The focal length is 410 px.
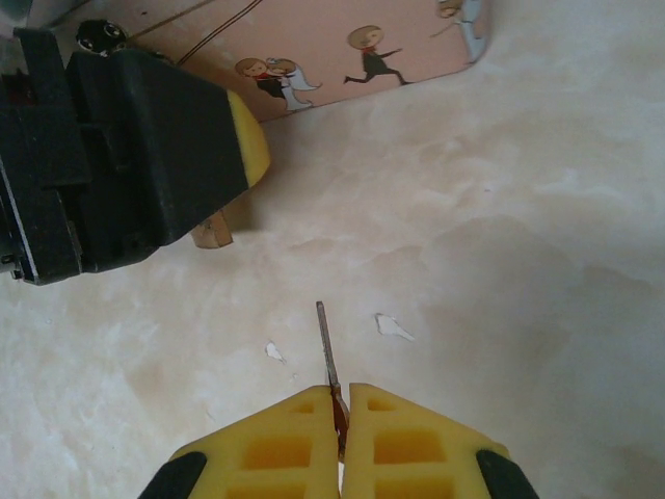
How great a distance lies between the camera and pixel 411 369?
0.462 feet

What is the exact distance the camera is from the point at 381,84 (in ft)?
0.55

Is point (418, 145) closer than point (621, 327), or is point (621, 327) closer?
point (621, 327)

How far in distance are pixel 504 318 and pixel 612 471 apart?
4.8 centimetres

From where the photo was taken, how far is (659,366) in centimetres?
10.9

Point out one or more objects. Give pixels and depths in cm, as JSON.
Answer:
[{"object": "counter", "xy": [499, 239], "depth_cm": 13.7}, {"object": "pink tin", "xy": [343, 53], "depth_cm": 15.2}]

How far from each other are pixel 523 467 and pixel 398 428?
0.237 ft

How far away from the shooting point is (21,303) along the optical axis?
280 millimetres

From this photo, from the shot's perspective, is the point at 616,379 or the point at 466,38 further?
the point at 466,38

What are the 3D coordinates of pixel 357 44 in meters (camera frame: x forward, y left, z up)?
(0.146, -0.009, 0.076)

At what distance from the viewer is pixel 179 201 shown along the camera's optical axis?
131 millimetres

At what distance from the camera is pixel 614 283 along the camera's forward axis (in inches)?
4.65

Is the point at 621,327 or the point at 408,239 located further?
the point at 408,239

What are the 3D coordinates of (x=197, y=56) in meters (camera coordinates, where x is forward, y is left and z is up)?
(0.158, 0.052, 0.077)

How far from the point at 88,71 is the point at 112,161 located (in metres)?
0.03

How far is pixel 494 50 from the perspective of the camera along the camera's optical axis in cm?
15.3

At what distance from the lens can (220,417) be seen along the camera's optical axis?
6.92 inches

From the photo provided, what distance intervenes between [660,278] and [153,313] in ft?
0.69
